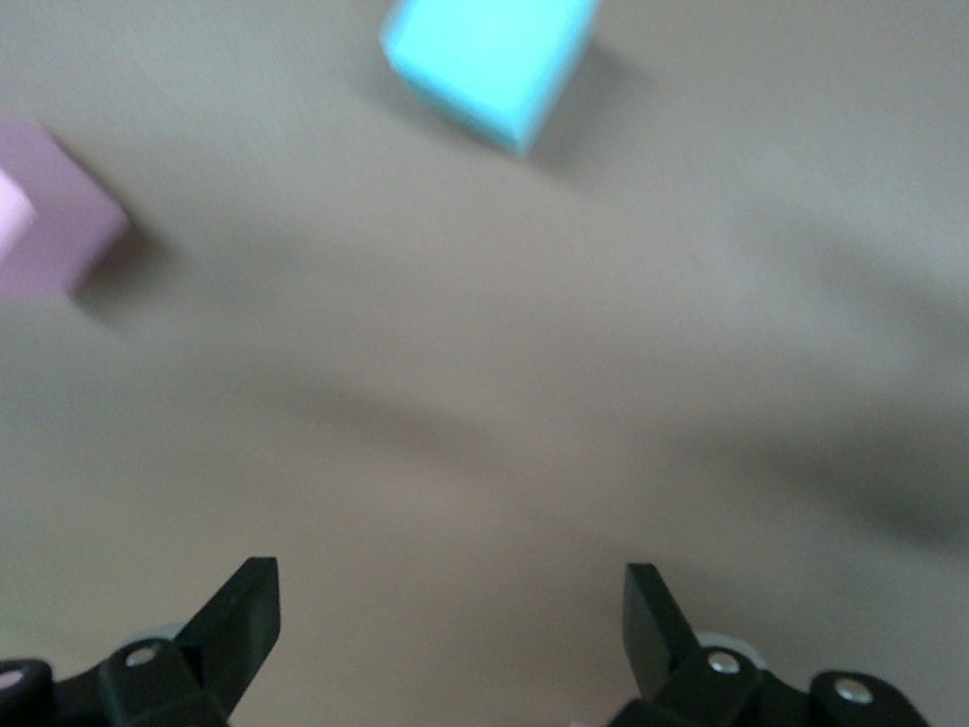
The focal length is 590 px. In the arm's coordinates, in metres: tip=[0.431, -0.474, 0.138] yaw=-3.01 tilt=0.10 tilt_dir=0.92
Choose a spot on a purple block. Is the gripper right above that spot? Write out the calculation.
Purple block: at (62, 220)
Going straight down, the gripper lands at: (489, 444)
Error right in the image ~ -0.193 m
Error up in the image ~ 0.117 m
Image right, in the arm's axes = (cos(yaw), sin(yaw)) = (cos(-3.01), sin(-3.01)) = (-0.991, -0.131)
Image up, in the arm's axes = (-sin(yaw), cos(yaw)) = (0.131, -0.991)
Move = error right * image right + error up * image up = -0.193 * (-0.991, -0.131) + 0.117 * (0.131, -0.991) = (0.207, -0.091) m
Goal = tip + move = (0.431, -0.474) + (0.207, -0.091) = (0.638, -0.565) m
Distance to move = sqrt(0.207**2 + (-0.091)**2) = 0.226 m
Lined up (within 0.02 m)? 0.226 >= 0.02, so no
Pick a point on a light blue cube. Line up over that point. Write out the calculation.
Light blue cube: at (492, 61)
Going straight down, the gripper lands at: (489, 444)
Error right in the image ~ 0.011 m
Error up in the image ~ 0.165 m
Image right, in the arm's axes = (cos(yaw), sin(yaw)) = (cos(-3.01), sin(-3.01)) = (-0.991, -0.131)
Image up, in the arm's axes = (-sin(yaw), cos(yaw)) = (0.131, -0.991)
Move = error right * image right + error up * image up = 0.011 * (-0.991, -0.131) + 0.165 * (0.131, -0.991) = (0.011, -0.165) m
Goal = tip + move = (0.431, -0.474) + (0.011, -0.165) = (0.442, -0.639) m
Distance to move = sqrt(0.011**2 + (-0.165)**2) = 0.165 m
Lined up to begin with (within 0.02 m)? 0.165 >= 0.02, so no
